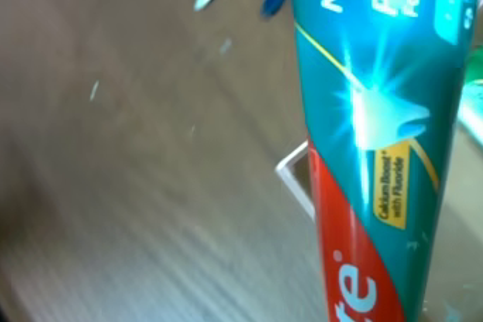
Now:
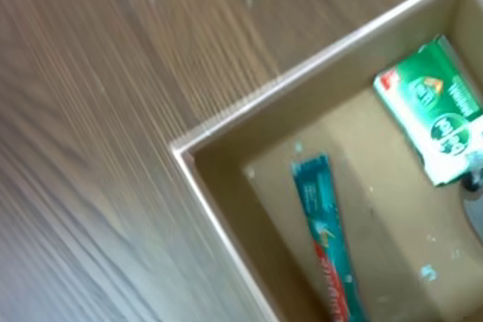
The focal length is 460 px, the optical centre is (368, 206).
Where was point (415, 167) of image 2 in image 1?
[480, 161]
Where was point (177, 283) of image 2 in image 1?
[275, 295]
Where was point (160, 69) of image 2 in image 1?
[241, 109]
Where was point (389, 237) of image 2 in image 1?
[463, 230]
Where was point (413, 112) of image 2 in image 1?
[472, 110]
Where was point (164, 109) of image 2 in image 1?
[248, 142]
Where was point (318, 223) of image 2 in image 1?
hidden
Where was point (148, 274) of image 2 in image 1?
[249, 290]
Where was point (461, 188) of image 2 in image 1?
out of view
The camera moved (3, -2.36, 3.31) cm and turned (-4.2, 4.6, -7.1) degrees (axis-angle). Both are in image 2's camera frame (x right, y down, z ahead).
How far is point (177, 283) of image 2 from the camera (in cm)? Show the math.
In image 1: (275, 295)
Lens distortion: small
With the camera's turn undone = (275, 295) rotated by (4.2, -4.6, 7.1) degrees = (229, 247)
Parallax in x = 229 - 177 = 52 px
Pixels from centre = 229 - 368 = -139 px
Depth = (focal length × move right - pixels from centre × move ahead) / parallax = (460 × 3 - (-139) × 3.31) / 52 = (1380 - (-460.09)) / 52 = 1840.09 / 52 = 35.4 cm
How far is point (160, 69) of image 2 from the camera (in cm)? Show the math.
In image 1: (241, 109)
Lens distortion: small
With the camera's turn undone = (241, 109) rotated by (4.2, -4.6, 7.1) degrees = (213, 52)
Parallax in x = 213 - 160 = 53 px
Pixels from centre = 213 - 368 = -155 px
Depth = (focal length × move right - pixels from centre × move ahead) / parallax = (460 × 3 - (-155) × 3.31) / 53 = (1380 - (-513.05)) / 53 = 1893.05 / 53 = 35.7 cm
